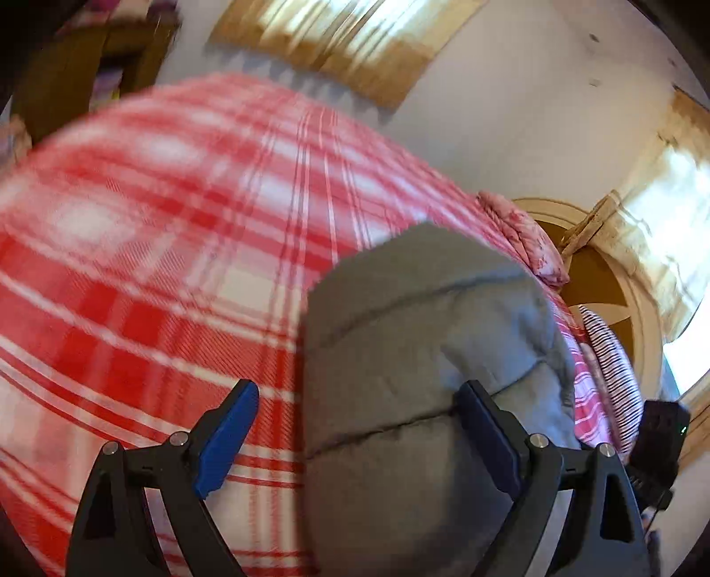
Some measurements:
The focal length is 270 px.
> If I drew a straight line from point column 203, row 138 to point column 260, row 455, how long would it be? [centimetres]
~42.6 cm.
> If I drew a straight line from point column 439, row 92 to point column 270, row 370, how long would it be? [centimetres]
~233.4 cm.
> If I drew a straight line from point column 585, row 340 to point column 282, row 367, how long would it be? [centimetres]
~123.0 cm.
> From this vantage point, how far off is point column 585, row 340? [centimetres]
~85.6 cm.
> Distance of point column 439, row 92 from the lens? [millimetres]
~1593 mm.
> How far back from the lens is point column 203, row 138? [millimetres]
~310 mm.
